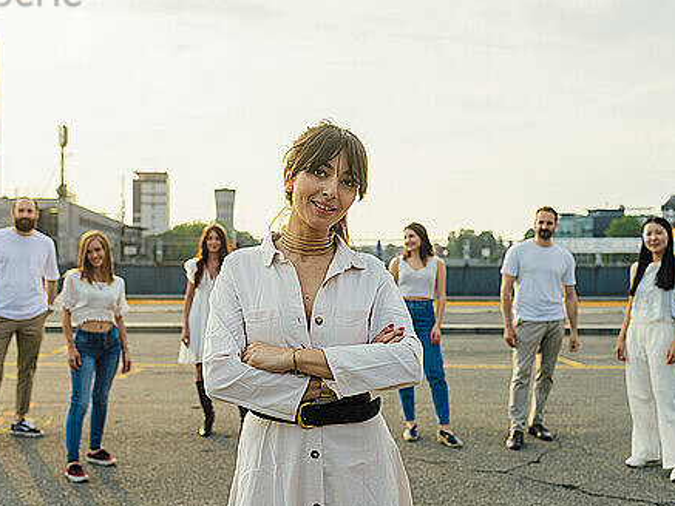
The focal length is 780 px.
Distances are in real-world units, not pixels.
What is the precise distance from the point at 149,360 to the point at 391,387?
33.9ft

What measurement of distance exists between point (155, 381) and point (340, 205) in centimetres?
808

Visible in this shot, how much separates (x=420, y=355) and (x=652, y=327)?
4187 millimetres

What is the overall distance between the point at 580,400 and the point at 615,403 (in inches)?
15.0

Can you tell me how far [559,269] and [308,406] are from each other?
517cm

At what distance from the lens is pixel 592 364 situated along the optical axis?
1192 cm

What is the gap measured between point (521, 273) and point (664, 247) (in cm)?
128

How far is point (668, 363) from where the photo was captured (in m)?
5.90

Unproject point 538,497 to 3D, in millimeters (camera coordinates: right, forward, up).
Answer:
(1341, 5228, -1636)

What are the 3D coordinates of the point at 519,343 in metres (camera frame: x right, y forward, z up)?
(1.60, 6.88, -0.80)

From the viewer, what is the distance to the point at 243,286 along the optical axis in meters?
2.39

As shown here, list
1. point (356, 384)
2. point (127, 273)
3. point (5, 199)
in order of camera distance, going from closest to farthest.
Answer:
1. point (356, 384)
2. point (127, 273)
3. point (5, 199)

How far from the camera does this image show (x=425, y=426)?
742cm

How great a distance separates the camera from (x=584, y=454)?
6.39 m

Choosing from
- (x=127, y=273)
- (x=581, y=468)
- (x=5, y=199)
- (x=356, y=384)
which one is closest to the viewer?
(x=356, y=384)

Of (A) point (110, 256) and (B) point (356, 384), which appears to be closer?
(B) point (356, 384)

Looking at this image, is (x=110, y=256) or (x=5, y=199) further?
(x=5, y=199)

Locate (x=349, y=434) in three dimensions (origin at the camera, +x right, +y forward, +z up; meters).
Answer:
(0.04, 2.31, -0.54)

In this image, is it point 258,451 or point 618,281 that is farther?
point 618,281

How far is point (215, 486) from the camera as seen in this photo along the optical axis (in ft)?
17.6

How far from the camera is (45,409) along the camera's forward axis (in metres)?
7.98

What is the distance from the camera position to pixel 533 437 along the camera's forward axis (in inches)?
275

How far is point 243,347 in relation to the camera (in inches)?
93.6
